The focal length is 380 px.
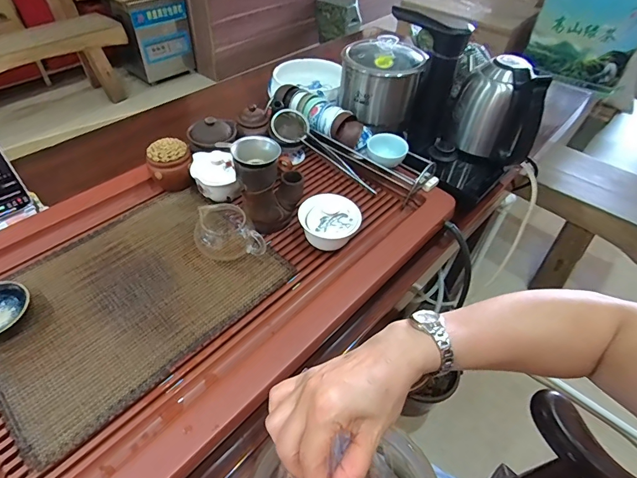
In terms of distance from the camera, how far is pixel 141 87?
2.522m

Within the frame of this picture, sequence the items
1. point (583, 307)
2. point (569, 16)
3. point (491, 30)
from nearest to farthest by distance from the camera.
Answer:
1. point (583, 307)
2. point (569, 16)
3. point (491, 30)

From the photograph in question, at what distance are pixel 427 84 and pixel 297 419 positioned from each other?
72.1cm

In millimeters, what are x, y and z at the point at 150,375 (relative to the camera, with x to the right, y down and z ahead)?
(-202, 163, 451)

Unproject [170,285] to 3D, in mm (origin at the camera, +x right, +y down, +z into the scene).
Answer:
(-212, 66, 538)

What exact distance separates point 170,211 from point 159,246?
81 mm

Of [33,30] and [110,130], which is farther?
[33,30]

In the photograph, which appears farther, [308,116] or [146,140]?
[146,140]

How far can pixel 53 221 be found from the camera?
632mm

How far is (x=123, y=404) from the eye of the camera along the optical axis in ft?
1.406

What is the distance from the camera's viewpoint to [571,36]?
1689 millimetres

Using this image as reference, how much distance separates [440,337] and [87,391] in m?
0.395

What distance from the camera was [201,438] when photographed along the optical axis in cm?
40.9

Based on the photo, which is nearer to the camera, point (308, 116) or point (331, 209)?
point (331, 209)

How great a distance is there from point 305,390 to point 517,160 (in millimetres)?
683

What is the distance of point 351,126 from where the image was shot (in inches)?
28.33

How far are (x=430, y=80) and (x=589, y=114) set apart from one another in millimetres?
1993

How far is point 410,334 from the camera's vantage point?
1.081ft

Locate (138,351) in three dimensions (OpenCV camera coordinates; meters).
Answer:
(-0.226, 0.141, 0.472)

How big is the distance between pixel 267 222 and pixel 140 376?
273 millimetres

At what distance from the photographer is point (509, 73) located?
0.689 meters

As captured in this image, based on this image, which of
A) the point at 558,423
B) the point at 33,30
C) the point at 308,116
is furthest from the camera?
the point at 33,30

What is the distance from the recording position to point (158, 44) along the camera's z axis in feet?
8.013
